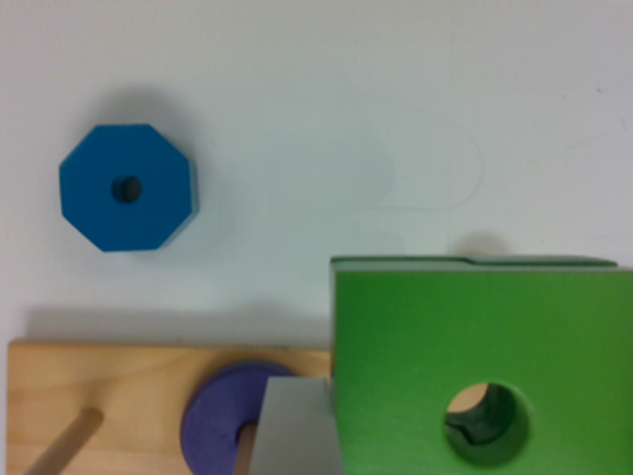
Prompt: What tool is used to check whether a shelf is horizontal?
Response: A spirit level.

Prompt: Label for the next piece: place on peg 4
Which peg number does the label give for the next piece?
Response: The label says peg 4.

Prompt: Roughly how far is the green block at (x=485, y=367) from the point at (x=8, y=285) in the actual scene?
Response: 32.7 centimetres.

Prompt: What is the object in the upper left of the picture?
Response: It is a blue octagonal block with a hole in the middle.

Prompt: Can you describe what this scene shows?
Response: Several colourful pieces with holes through them are seen from above on a pale surface. A wooden base with upright pegs runs along the bottom, with one of the pieces sitting on it. A grey gripper finger is in view next to a piece close to the camera.

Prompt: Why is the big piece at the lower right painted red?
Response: It isn't red; it's green.

Prompt: The point at (x=42, y=232) from the point at (x=206, y=418), distance?
Response: 14.6 centimetres.

Prompt: Let me know the depth of the green block at (x=485, y=367).
Response: 10.7 centimetres.

